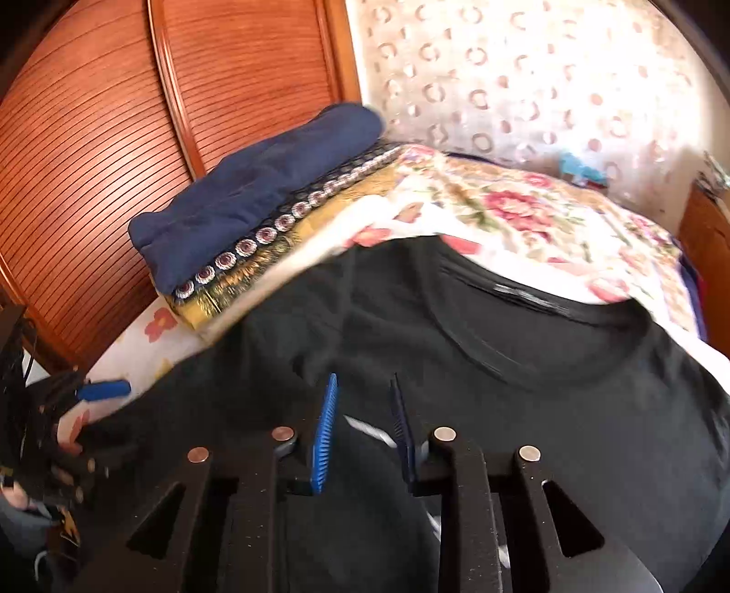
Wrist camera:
### Hey, which is nearer the camera, the point at (316, 224) or the point at (523, 321)?
the point at (523, 321)

### Which of the two, the shirt collar at pixel (516, 292) or the point at (369, 432), is further from the camera?
the shirt collar at pixel (516, 292)

### Between the point at (598, 235) and the point at (226, 382), what's closest to the camera?
the point at (226, 382)

### Quick one: depth of the point at (318, 230)?
approx. 0.271 m

### In three-dimensional space, how far apart are the shirt collar at pixel (516, 292) and the point at (365, 491)?
approx. 0.148 m

### Please estimate how far the point at (369, 432) lies from the point at (316, 224).
approx. 0.216 m

